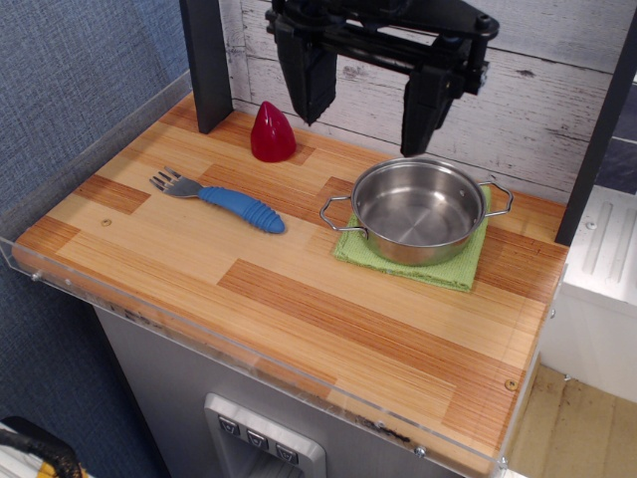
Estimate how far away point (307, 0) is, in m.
0.245
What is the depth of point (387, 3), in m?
0.225
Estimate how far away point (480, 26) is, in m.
0.224
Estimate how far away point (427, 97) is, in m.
0.242
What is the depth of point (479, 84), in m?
0.239
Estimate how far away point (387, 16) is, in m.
0.229
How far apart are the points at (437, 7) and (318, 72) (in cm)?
6.7
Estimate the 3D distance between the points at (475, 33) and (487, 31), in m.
0.004
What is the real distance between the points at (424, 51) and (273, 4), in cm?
7.1
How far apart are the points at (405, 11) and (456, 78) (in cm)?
3.3
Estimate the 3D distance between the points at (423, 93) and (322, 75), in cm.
6.2
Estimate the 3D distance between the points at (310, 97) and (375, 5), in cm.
6.3
